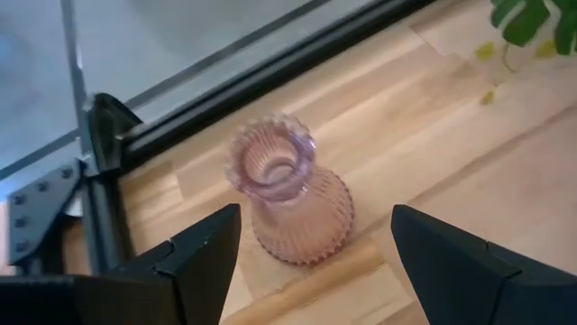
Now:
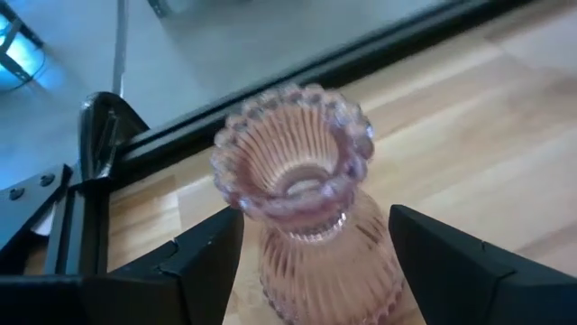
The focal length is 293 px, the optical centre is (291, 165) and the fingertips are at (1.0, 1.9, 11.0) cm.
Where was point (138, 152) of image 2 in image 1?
[138, 144]
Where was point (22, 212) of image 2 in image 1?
[52, 201]
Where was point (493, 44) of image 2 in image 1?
[416, 34]
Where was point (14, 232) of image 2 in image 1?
[53, 216]
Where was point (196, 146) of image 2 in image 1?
[184, 135]
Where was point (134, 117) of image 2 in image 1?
[128, 113]
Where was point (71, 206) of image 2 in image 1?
[93, 192]
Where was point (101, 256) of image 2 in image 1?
[123, 227]
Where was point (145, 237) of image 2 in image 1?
[155, 210]
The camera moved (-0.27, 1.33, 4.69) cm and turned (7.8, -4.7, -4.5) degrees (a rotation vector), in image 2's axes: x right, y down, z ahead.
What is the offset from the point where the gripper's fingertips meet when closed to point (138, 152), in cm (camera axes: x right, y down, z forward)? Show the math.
In image 1: (138, 144)
Lens distortion: small
With the camera's turn undone = (138, 144) rotated by (-7.8, 4.7, 4.5) degrees = (168, 173)
Parallax in x = 168 - 138 = 30 px
Pixels from centre = 168 - 291 = -123 px
Depth = (focal length · move right - pixels from centre · move ahead) / parallax = (293 · (-0.27) - (-123) · 4.69) / 30 = (-79.11 - (-576.87)) / 30 = 497.76 / 30 = 16.6 cm
Right of the camera = (x - centre x) · depth / focal length = (138 - 291) · 16.6 / 293 = -8.7 cm
Down from the camera = (y - centre y) · depth / focal length = (152 - 165) · 16.6 / 293 = -0.7 cm
From the fingertips = (right, down, depth) - fingertips = (-8.7, -0.7, 16.6) - (1.0, 1.9, 11.0) = (-9.7, -2.6, 5.6) cm
If I closed now, would that point be between the fingertips? no
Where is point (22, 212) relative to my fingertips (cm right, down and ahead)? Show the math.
In image 1: (52, 201)
Lens distortion: small
With the camera's turn undone = (52, 201) rotated by (-7.8, 4.7, 4.5) degrees = (82, 221)
Parallax in x = 82 - 22 = 60 px
Pixels from centre = 82 - 291 = -209 px
Depth = (focal length · move right - pixels from centre · move ahead) / parallax = (293 · (-0.27) - (-209) · 4.69) / 60 = (-79.11 - (-980.21)) / 60 = 901.1 / 60 = 15.0 cm
Right of the camera = (x - centre x) · depth / focal length = (22 - 291) · 15.0 / 293 = -13.8 cm
Down from the camera = (y - centre y) · depth / focal length = (212 - 165) · 15.0 / 293 = 2.4 cm
From the fingertips = (right, down, depth) - fingertips = (-13.8, 2.4, 15.0) - (1.0, 1.9, 11.0) = (-14.8, 0.5, 4.0) cm
If I closed now, would that point be between the fingertips? no
